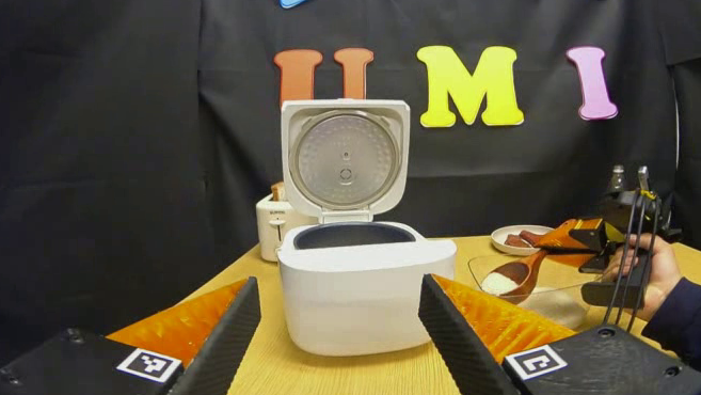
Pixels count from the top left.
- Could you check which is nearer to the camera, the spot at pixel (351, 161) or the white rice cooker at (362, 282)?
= white rice cooker at (362, 282)
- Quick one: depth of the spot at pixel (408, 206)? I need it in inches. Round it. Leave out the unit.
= 41
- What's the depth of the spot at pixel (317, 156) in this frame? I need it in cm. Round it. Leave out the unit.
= 59
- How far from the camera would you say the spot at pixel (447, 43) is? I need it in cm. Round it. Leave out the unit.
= 93
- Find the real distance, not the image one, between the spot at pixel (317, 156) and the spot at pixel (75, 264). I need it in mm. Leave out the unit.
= 704
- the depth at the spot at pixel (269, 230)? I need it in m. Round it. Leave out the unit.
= 0.74
